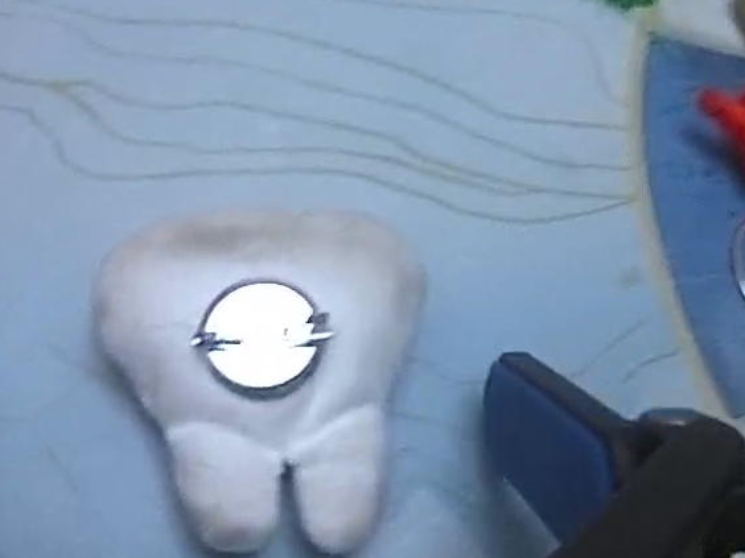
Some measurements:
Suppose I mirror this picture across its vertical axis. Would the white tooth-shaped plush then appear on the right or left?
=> right
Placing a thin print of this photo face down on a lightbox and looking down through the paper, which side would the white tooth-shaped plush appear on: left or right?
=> right
